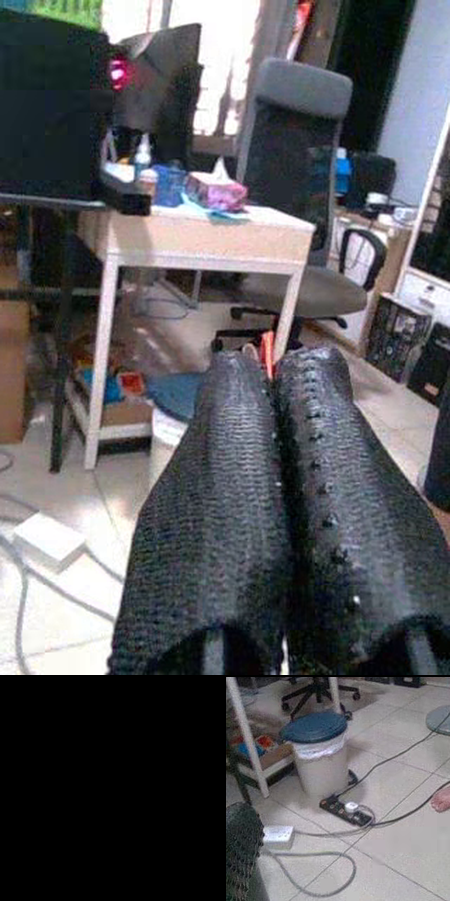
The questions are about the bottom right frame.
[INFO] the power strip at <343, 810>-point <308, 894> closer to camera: point <308, 894>
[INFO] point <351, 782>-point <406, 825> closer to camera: point <406, 825>
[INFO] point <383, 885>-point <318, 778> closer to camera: point <383, 885>
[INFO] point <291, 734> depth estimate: 128 cm
